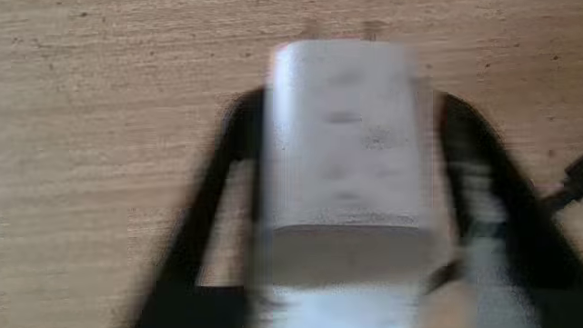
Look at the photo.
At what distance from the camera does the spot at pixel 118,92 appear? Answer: 18.2 centimeters
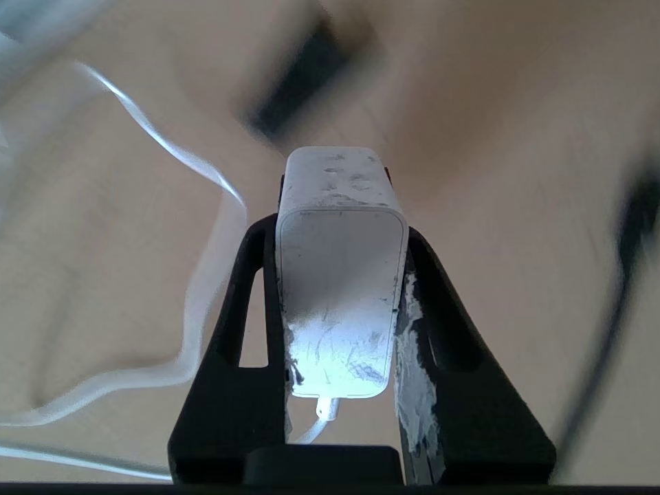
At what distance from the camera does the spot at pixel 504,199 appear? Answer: 18.3 centimeters
